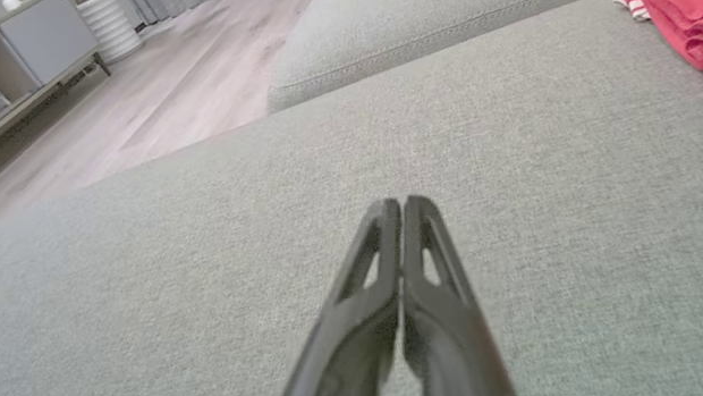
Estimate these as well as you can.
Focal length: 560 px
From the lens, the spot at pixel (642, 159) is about 216 millimetres away.
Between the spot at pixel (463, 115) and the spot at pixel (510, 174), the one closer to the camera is the spot at pixel (510, 174).
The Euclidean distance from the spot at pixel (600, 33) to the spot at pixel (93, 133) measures 2205 millimetres.
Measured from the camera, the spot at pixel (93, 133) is 2204 millimetres away.
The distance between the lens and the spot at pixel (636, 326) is 168 millimetres.
